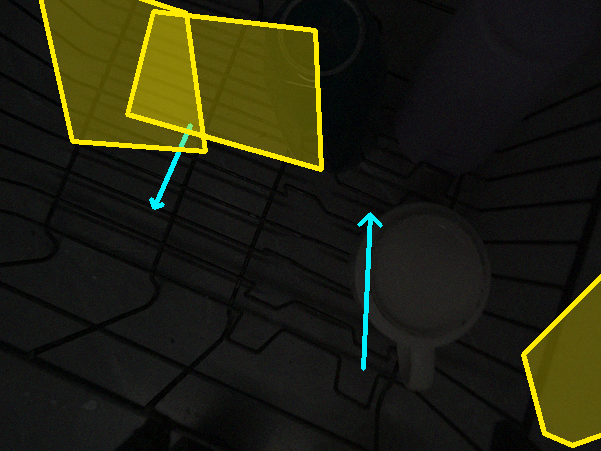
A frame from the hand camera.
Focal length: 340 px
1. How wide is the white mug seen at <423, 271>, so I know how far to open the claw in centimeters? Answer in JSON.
{"estimate_cm": 7.9}
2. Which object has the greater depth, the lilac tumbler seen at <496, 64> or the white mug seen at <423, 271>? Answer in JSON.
{"estimate": "white mug"}
